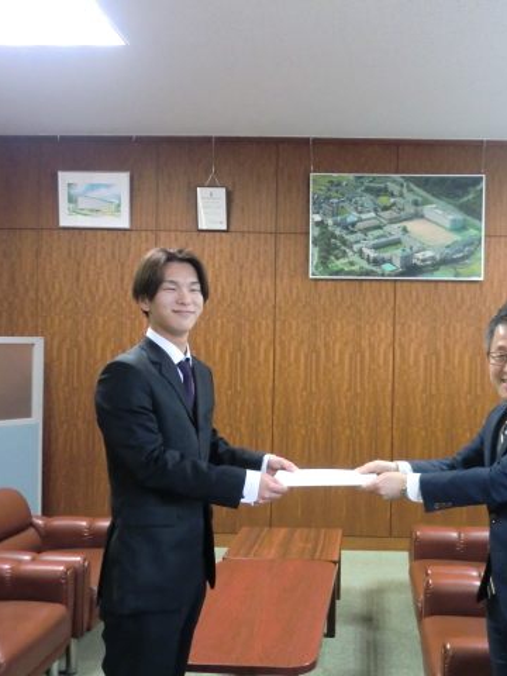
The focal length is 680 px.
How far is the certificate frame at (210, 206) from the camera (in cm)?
503.2
